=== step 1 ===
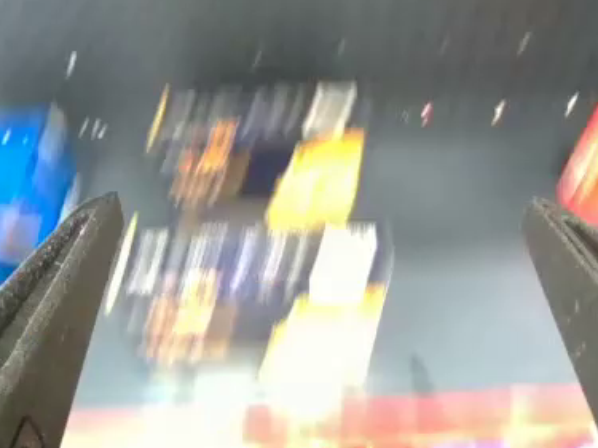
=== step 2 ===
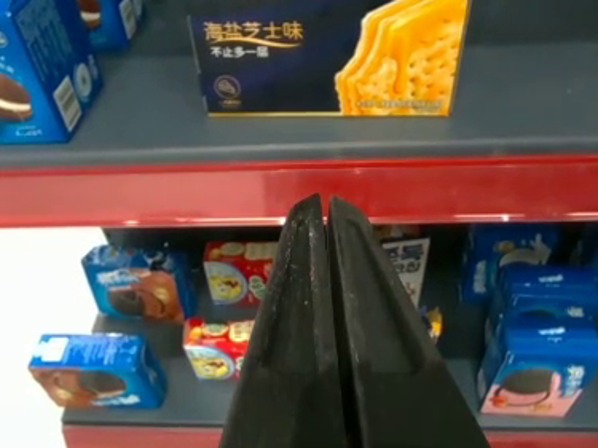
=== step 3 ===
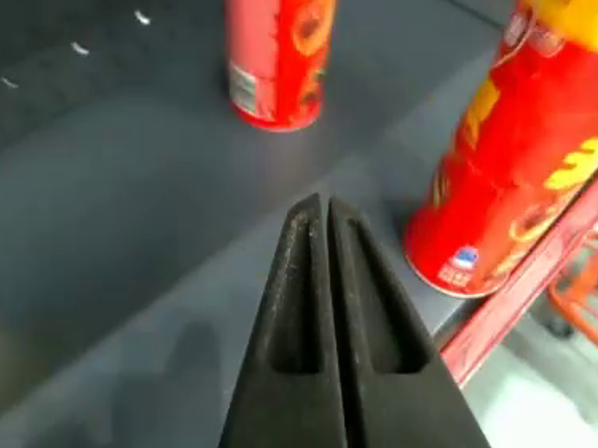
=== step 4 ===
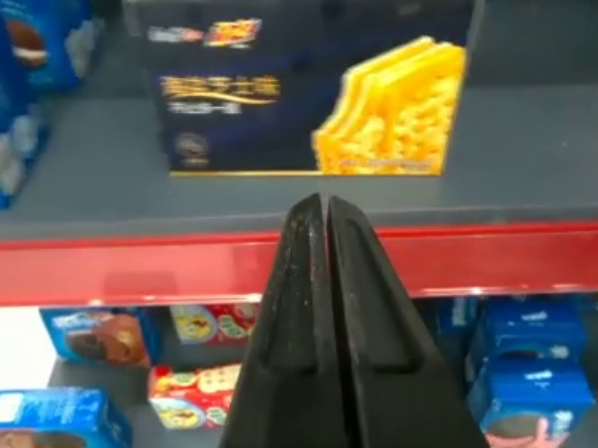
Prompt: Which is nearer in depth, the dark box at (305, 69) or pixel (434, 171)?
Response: the dark box at (305, 69)

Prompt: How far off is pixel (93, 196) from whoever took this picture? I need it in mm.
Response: roughly 269mm

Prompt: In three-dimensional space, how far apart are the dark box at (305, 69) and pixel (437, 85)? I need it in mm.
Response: roughly 63mm

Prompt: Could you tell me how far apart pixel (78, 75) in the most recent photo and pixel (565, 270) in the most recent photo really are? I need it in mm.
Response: roughly 329mm

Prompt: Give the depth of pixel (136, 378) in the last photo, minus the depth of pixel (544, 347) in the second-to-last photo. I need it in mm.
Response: -716mm

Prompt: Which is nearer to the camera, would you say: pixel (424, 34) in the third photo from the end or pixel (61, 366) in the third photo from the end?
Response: pixel (424, 34) in the third photo from the end

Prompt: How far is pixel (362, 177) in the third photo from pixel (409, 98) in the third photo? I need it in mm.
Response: roughly 91mm

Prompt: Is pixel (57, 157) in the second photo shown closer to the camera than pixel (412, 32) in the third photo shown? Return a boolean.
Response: true

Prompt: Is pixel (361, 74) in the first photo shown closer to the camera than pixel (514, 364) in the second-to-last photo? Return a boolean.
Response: true

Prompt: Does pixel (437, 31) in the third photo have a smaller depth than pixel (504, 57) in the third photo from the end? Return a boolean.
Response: false

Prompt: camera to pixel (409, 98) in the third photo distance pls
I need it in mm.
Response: roughly 399mm

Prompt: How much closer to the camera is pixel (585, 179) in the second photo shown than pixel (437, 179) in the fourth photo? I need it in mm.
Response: 65mm

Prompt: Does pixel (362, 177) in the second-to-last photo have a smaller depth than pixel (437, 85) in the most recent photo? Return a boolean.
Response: false

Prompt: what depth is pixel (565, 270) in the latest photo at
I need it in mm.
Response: roughly 281mm

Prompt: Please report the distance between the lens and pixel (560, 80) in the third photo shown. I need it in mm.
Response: roughly 167mm

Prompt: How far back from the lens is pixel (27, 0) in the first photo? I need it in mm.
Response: roughly 391mm

